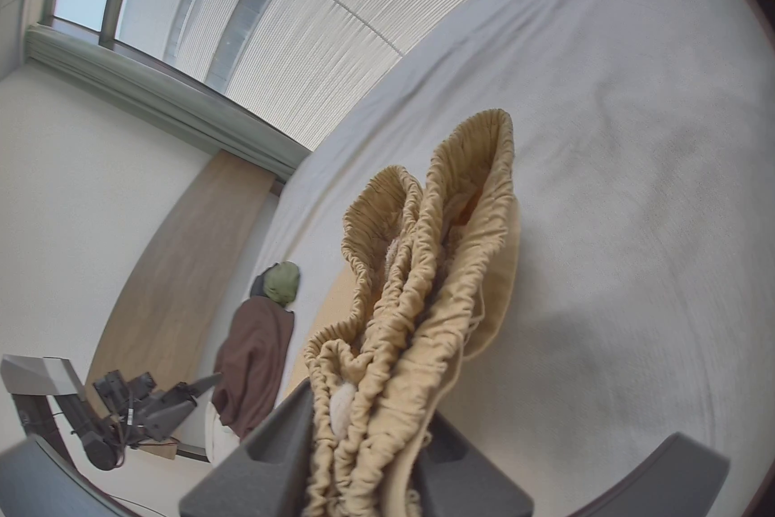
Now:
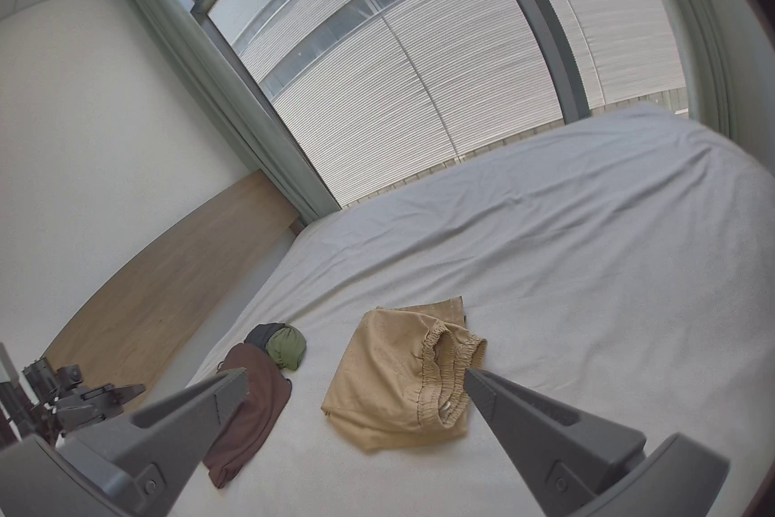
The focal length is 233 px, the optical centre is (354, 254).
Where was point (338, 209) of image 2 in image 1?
[308, 153]
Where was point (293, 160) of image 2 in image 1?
[246, 125]
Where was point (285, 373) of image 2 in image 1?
[288, 308]
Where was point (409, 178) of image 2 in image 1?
[365, 92]
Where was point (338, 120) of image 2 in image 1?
[273, 68]
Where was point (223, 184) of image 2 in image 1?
[190, 176]
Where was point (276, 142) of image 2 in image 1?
[223, 115]
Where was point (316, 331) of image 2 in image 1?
[306, 253]
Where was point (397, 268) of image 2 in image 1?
[364, 155]
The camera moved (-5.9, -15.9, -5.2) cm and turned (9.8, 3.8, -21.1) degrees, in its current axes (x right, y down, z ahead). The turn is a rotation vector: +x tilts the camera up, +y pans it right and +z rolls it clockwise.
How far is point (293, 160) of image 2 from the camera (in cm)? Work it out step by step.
In image 1: (246, 125)
Lens distortion: too large to triangulate
Estimated depth ≈ 123.9 cm
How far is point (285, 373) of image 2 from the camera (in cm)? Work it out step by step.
In image 1: (288, 308)
Lens distortion: too large to triangulate
Estimated depth ≈ 52.1 cm
